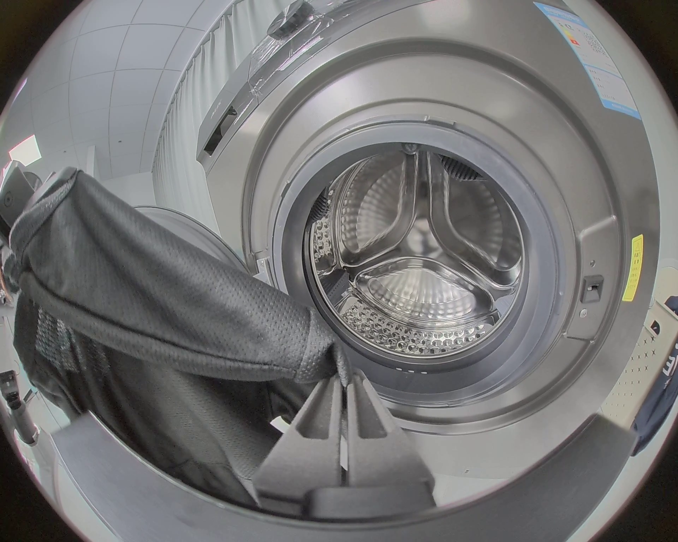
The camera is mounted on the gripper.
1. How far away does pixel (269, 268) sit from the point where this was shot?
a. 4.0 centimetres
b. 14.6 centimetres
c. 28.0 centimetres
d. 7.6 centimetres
c. 28.0 centimetres
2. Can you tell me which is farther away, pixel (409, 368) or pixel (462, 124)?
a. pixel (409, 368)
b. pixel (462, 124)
a. pixel (409, 368)
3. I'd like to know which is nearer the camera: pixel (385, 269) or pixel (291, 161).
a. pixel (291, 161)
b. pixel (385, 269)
a. pixel (291, 161)
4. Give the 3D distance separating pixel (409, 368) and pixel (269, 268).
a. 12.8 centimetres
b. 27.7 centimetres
b. 27.7 centimetres
